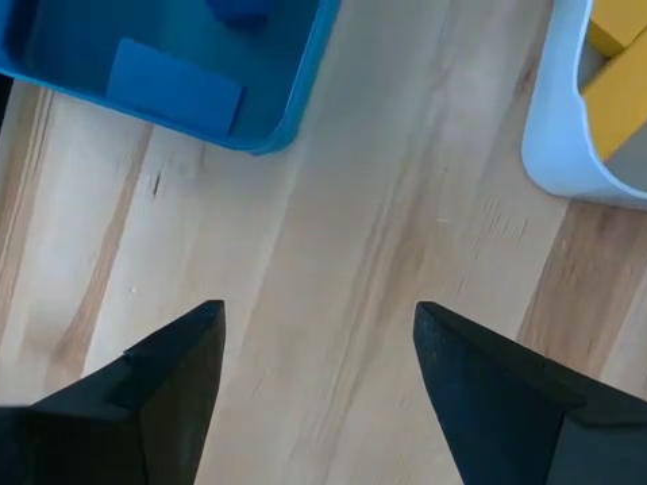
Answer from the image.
<question>how far do I still have to push forward to be even with the yellow block at (646,74)</question>
<answer>11.0 centimetres</answer>
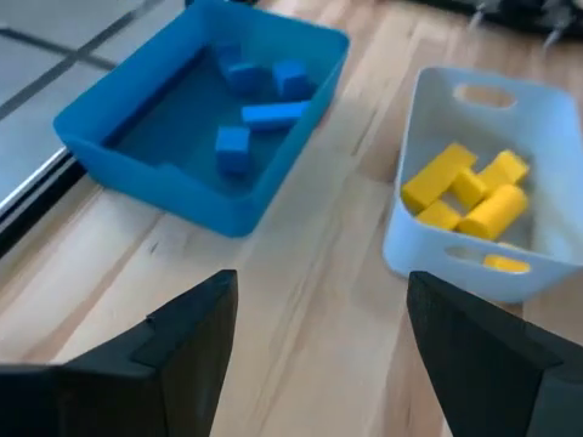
<question>how far do I still have to push forward to be even with the yellow bar block at (430,182)</question>
<answer>25.9 centimetres</answer>
